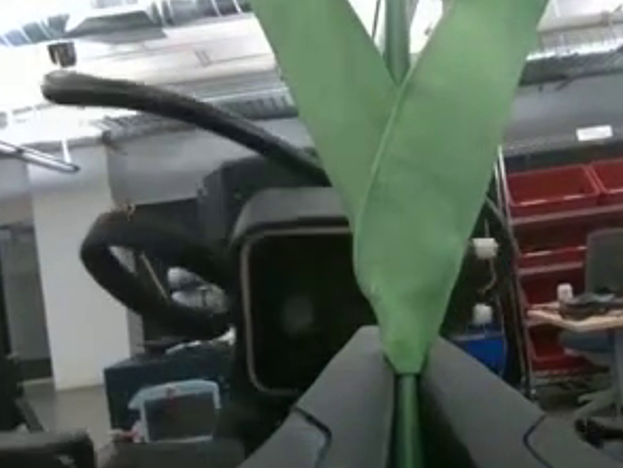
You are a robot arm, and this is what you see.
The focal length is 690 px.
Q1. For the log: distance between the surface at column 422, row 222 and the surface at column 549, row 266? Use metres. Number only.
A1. 4.17

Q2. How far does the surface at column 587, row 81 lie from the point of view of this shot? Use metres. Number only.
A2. 4.69

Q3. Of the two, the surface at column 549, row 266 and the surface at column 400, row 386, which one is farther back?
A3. surface at column 549, row 266

